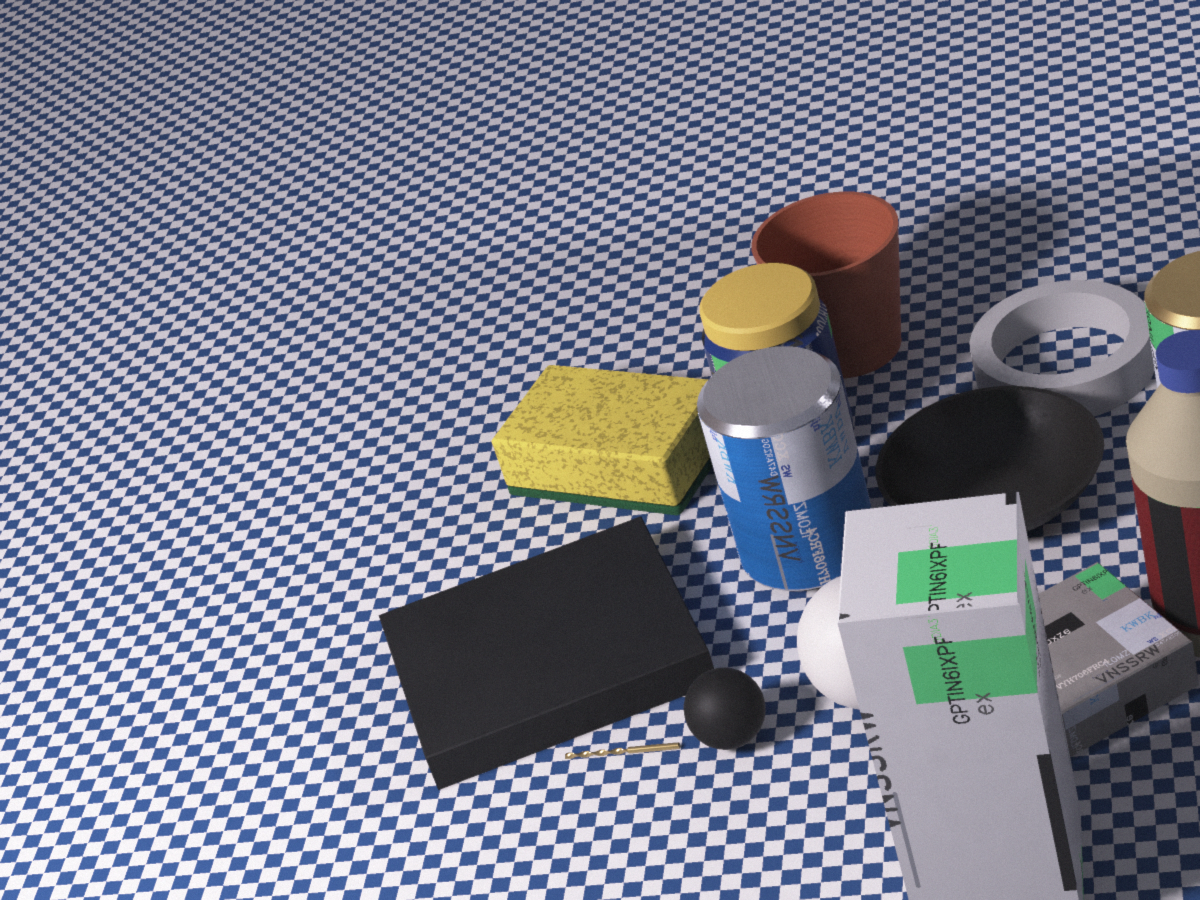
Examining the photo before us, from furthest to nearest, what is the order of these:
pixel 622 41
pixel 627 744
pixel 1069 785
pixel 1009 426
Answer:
pixel 622 41
pixel 1009 426
pixel 627 744
pixel 1069 785

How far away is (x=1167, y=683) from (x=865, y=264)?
0.326 metres

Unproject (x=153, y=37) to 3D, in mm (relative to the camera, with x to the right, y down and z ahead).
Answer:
(-364, -337, 2055)

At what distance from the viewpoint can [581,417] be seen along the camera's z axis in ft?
4.628

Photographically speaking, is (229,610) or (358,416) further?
(358,416)

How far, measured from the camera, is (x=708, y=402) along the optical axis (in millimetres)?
1271

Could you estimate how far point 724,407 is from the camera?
4.149 feet

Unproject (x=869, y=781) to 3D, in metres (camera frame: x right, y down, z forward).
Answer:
(0.127, 0.157, 1.189)

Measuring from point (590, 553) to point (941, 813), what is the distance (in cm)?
33.7

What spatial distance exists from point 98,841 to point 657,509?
348mm

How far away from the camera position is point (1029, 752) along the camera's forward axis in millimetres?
1024

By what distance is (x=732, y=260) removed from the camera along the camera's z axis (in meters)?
1.575

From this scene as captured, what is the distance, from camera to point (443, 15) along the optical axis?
1953 mm

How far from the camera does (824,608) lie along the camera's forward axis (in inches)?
47.16

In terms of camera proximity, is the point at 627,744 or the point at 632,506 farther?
the point at 632,506

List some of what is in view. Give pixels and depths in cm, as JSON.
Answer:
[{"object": "box", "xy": [543, 651], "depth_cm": 128.6}, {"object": "sponge", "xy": [606, 440], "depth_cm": 138.7}]

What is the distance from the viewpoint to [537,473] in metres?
1.415

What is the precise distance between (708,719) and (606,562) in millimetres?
150
